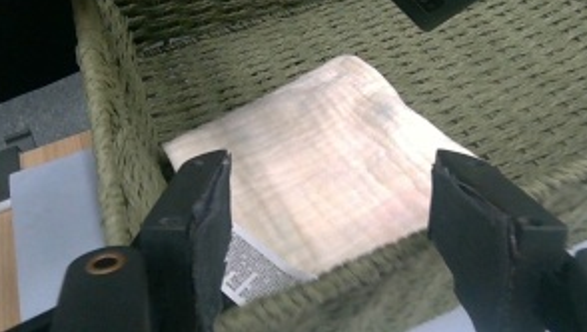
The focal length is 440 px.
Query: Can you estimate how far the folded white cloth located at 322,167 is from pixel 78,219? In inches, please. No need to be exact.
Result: Around 6 in, point to point.
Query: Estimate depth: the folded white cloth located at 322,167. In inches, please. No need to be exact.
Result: I'd say 9 in.
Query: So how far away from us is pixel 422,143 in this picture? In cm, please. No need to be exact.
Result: The camera is 24 cm from pixel 422,143.
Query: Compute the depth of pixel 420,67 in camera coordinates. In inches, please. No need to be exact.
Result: I'd say 12 in.
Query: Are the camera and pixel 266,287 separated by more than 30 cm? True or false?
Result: False.
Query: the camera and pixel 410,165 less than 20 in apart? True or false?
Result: True.
